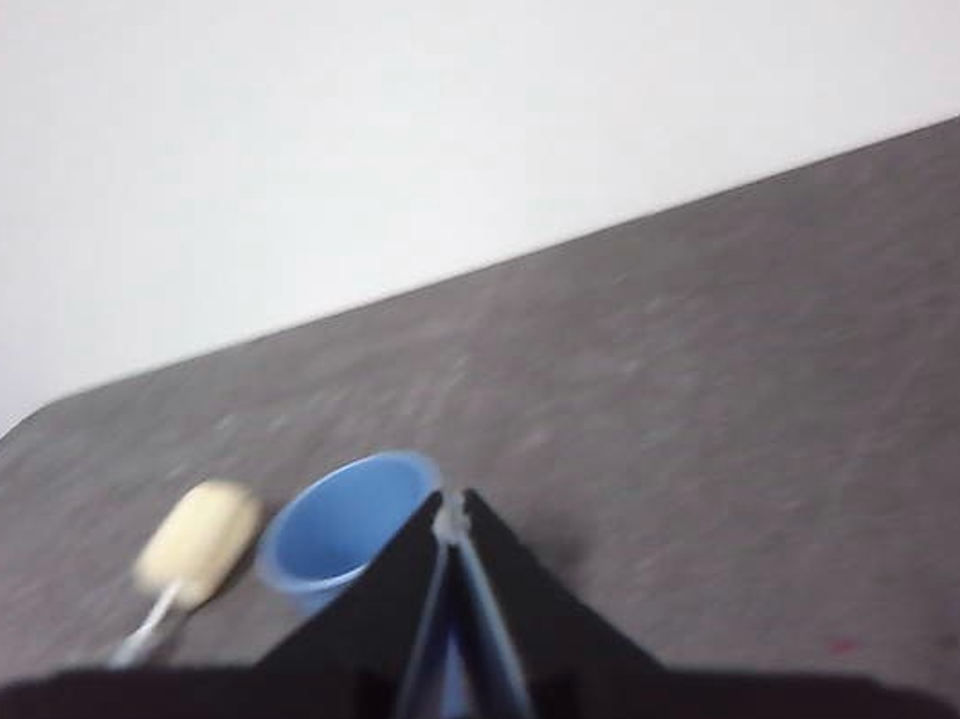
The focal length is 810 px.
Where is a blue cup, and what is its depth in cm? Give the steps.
Location: (321, 541)
Edges: (275, 588), (413, 450)
Apparent span = sqrt((413 - 275)^2 + (588 - 450)^2) = 195 px
Real span ≈ 8.5 cm
Distance from the camera = focal length * real span / apparent span = 810 * 8.5 / 195 = 35.3 cm
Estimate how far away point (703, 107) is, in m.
0.715
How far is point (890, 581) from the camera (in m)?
0.338
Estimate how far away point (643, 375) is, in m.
0.543
